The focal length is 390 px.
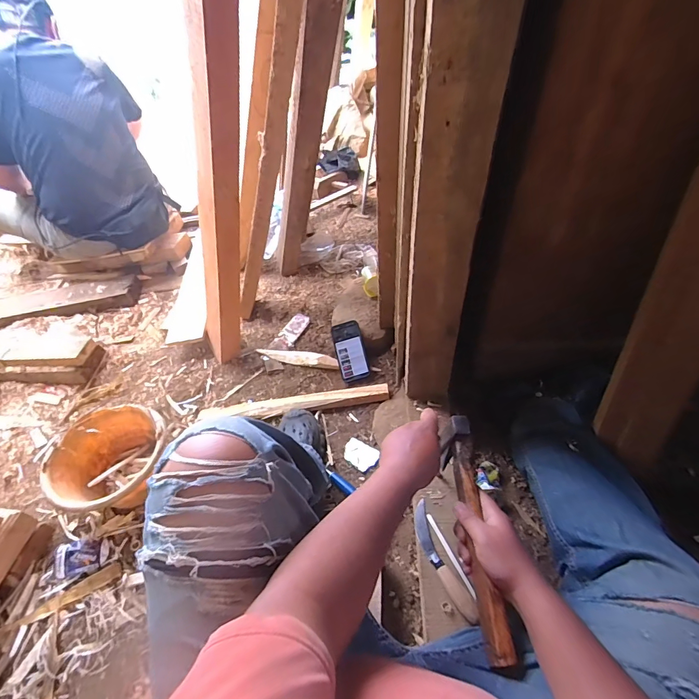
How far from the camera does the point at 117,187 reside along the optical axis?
129.0 cm

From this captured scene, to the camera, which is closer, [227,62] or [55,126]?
[227,62]

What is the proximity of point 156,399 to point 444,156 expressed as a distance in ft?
3.21

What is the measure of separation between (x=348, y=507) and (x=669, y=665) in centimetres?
40.2

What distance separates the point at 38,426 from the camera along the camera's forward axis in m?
1.10

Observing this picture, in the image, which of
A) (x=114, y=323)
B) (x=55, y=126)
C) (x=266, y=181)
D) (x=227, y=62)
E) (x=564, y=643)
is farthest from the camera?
(x=114, y=323)

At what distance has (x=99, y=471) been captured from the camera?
0.94 m

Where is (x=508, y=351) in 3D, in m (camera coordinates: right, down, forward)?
(0.362, 0.005, 0.895)

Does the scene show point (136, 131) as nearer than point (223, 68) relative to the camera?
No

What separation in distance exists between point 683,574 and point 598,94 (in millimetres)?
651

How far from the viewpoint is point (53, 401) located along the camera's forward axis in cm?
114.6

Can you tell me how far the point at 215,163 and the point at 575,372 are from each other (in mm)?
863

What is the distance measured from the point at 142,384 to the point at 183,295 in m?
0.33

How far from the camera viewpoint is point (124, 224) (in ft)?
4.43

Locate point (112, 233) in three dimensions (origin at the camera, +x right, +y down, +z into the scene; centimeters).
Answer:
(-80.9, -39.7, 134.1)

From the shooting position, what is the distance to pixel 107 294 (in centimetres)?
136.5

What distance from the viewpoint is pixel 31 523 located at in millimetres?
842

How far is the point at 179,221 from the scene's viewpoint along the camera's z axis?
1583 millimetres

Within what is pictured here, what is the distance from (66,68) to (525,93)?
1393 mm

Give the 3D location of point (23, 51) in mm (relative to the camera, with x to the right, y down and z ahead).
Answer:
(-956, -872, 1150)

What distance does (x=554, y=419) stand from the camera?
2.565 ft

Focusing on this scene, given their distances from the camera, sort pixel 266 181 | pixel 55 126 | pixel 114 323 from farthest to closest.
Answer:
pixel 114 323 > pixel 55 126 > pixel 266 181
